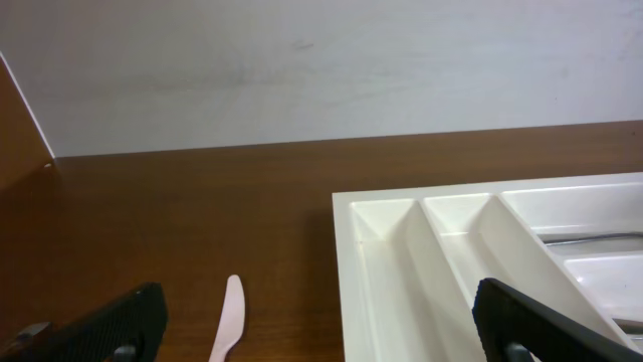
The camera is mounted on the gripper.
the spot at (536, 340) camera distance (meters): 0.070
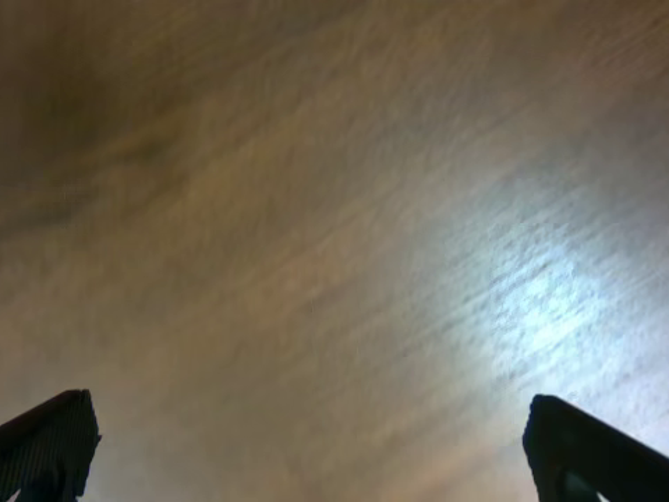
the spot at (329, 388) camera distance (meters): 0.236
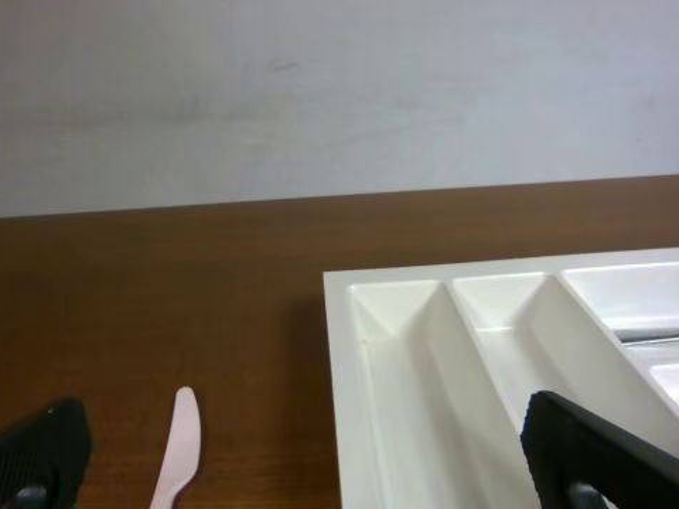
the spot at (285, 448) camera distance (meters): 0.285
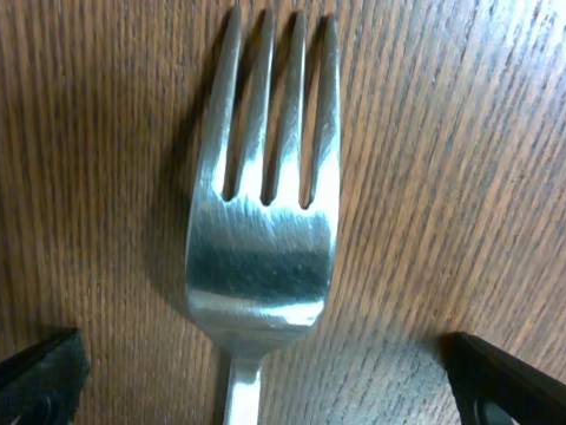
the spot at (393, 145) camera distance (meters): 0.077
